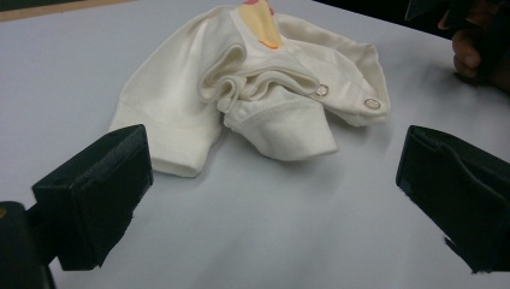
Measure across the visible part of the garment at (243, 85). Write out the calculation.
Real size: about 22.8 cm
Opposite edges: (118, 105), (378, 64)
Apparent size = sqrt((378 - 118)^2 + (105 - 64)^2) = 263 px
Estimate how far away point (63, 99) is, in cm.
20.5
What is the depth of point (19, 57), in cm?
24.3
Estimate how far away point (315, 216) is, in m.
0.15
